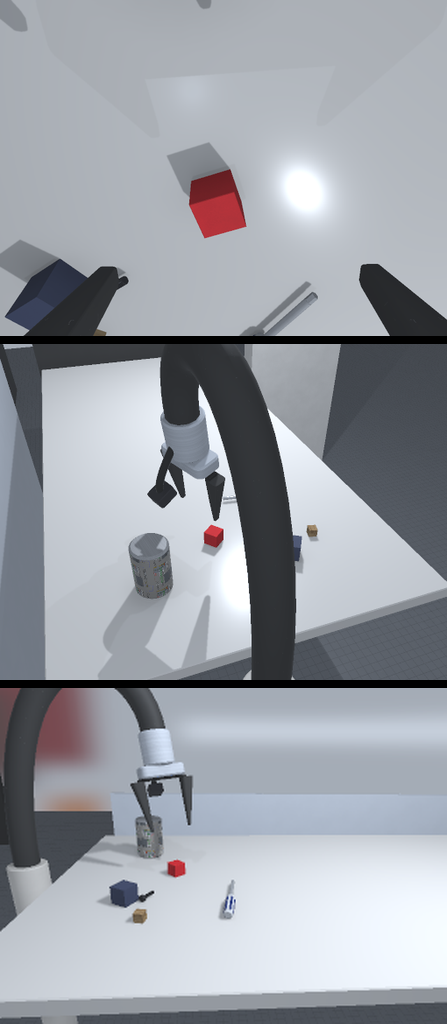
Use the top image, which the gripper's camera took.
How far must I translate sideways so my jaws align with the block at pixel [44, 293]? No need to be exact. Use a full sentence.
To line the gripper up with the block at pixel [44, 293], it needs to move 15 cm left.
how much distance between gripper fingers and the cube at pixel [216, 204]
No need to be exact. Use a full sentence.
The gap between the jaw tips and the cube at pixel [216, 204] is about 8 cm.
Determine the vertical component, in the gripper camera image, of the block at pixel [44, 293]'s offset from the gripper's pointing line. No need to be exact. Use a full sentence.
Looking through the wrist camera, the vertical separation between the gripper's forward line and the block at pixel [44, 293] is 9 cm down.
How far in front of the end effector tip, along its axis, is the block at pixel [44, 293]? No need to be exact. Use a full sentence.
The fingertips would draw even with the block at pixel [44, 293] after a forward move of 8 cm.
